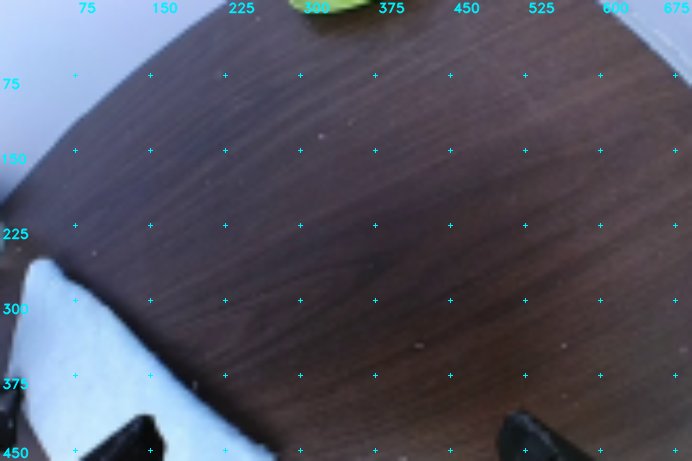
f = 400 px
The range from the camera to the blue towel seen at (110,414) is 257 millimetres.
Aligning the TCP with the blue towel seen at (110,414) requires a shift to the left.
